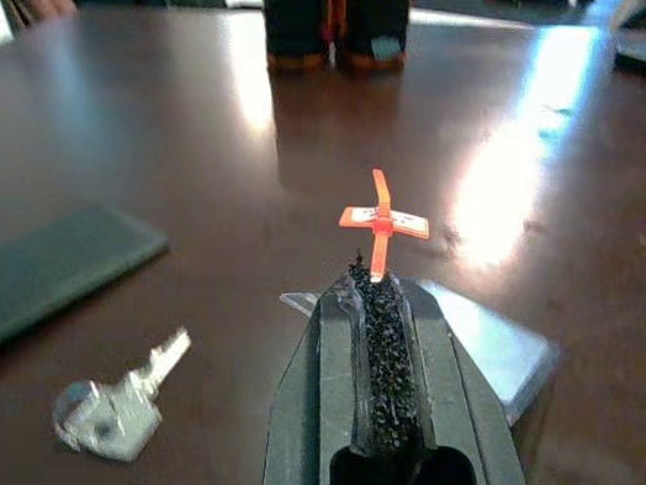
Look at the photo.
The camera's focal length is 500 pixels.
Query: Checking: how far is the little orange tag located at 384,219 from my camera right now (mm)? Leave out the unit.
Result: 118
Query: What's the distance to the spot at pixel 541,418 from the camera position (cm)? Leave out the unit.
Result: 17.7
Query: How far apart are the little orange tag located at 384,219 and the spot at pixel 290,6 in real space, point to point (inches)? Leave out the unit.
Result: 15.2
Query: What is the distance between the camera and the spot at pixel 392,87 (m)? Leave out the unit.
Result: 0.447
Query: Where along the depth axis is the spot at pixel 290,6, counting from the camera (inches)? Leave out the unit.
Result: 17.4
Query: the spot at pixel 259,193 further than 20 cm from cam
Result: yes
